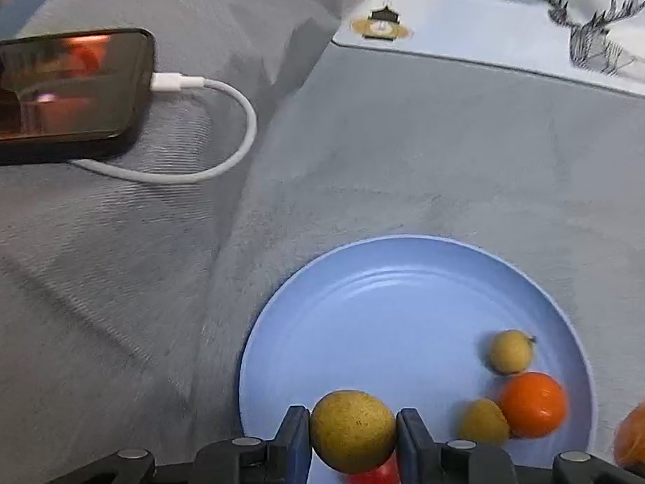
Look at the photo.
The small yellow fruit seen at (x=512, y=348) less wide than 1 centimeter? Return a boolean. False
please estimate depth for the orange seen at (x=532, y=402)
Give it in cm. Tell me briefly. 26.5 centimeters from the camera.
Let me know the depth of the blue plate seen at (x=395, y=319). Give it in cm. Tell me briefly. Approximately 30.9 centimeters.
